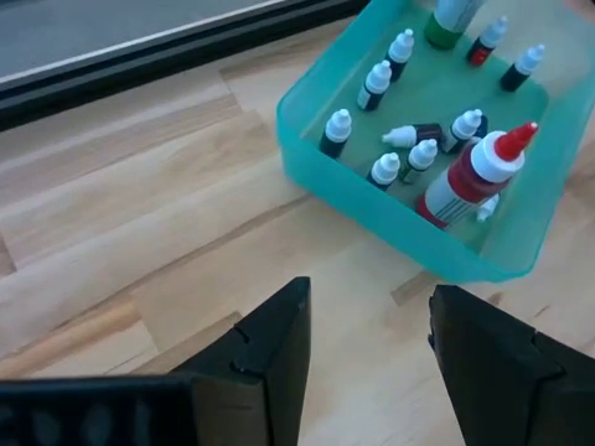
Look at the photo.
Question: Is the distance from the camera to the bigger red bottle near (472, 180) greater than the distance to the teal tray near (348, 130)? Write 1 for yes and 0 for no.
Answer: 0

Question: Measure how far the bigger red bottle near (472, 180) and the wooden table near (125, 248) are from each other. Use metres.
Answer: It's about 0.225 metres.

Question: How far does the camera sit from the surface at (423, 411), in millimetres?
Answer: Estimated at 257 millimetres.

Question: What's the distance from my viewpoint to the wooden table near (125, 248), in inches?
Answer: The wooden table near (125, 248) sits about 10.8 inches away.

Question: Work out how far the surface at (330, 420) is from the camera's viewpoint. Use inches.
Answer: Estimated at 9.8 inches.

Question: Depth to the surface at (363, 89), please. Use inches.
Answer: Looks like 12.4 inches.

